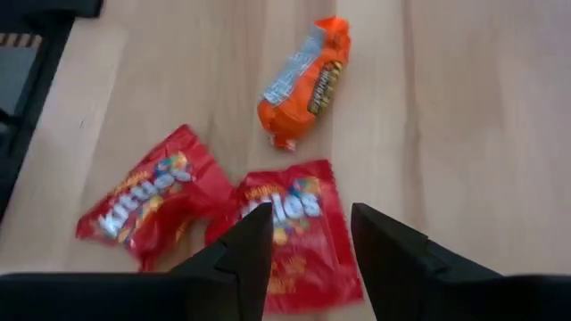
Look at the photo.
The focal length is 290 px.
Prompt: Suppose the photo is turned upside down. Does the orange-wrapped candy @ (298, 96) end up nearer the bottom than the red candy packet @ (173, 191)? Return JSON.
Response: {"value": "yes"}

Prompt: A person stands in front of the camera, facing it. Which of their hands, left or right, is farther from the red candy packet @ (173, 191)? Return JSON.
Response: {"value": "left"}

Prompt: If the arm must approach the red candy packet @ (173, 191) from the side without crossing over the orange-wrapped candy @ (298, 96) in the image, should it come from the right or left? Return JSON.
Response: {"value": "left"}

